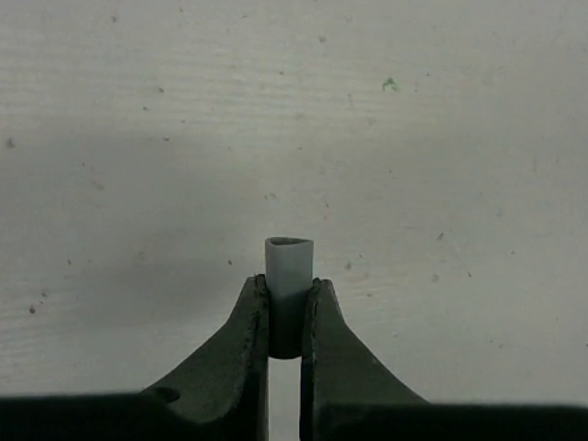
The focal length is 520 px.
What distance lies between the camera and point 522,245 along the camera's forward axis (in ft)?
0.770

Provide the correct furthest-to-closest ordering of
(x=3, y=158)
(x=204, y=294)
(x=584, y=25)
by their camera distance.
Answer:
(x=584, y=25) > (x=204, y=294) > (x=3, y=158)

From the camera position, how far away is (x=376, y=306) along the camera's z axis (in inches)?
8.71

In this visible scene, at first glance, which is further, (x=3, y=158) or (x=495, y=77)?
(x=495, y=77)

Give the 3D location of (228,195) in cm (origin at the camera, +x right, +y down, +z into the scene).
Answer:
(-2.5, -1.0, 19.9)

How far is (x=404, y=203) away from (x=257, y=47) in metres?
0.087

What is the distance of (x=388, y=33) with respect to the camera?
20.4 centimetres

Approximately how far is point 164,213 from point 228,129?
0.129ft

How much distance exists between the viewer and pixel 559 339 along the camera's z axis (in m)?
0.248

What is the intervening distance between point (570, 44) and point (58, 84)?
0.704 ft

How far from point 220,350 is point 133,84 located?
12.3 cm

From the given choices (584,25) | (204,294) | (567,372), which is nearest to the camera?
(204,294)

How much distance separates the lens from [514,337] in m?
0.241

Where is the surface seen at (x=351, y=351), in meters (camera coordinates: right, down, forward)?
(0.011, 0.024, 0.093)

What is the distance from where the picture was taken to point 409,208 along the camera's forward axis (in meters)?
0.218

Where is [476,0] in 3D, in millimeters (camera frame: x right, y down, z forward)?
(77, -94, 211)

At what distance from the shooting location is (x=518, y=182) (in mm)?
229

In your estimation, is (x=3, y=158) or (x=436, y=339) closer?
(x=3, y=158)

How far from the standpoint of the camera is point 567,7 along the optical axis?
0.222 metres

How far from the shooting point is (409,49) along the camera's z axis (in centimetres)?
20.7

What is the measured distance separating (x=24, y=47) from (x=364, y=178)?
0.428 feet

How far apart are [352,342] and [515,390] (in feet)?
0.611

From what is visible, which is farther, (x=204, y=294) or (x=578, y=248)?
(x=578, y=248)
